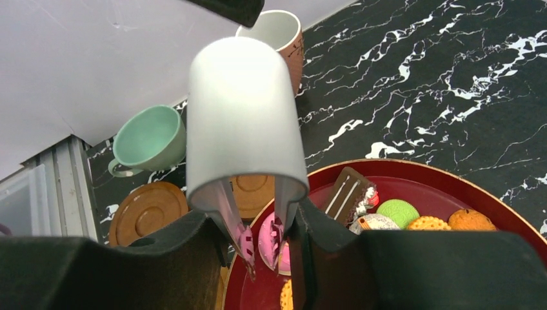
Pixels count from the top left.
Q1. Using top-left origin pixel coordinates, which of the pink doughnut or the teal cup has the maximum vertical coordinate? Format: JSON
A1. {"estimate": "the pink doughnut"}

Q2. Rotate this picture by 180°. Which side is the pink doughnut on relative to the biscuit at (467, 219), left or right? Format: JSON
A2. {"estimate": "right"}

Q3. The teal cup sits toward which compass direction, west or east, if this photo was taken with the camera level and looking south? Format: JSON
A3. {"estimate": "east"}

Q4. Sweeping the biscuit closer to the teal cup: fingers go on which side of the biscuit, left or right, in the camera view? Format: JSON
A4. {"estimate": "right"}

Q5. If the camera rolled a full turn around its lens axis, which side of the image would the red tray at (437, 192) be on, right or left? Format: JSON
A5. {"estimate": "right"}

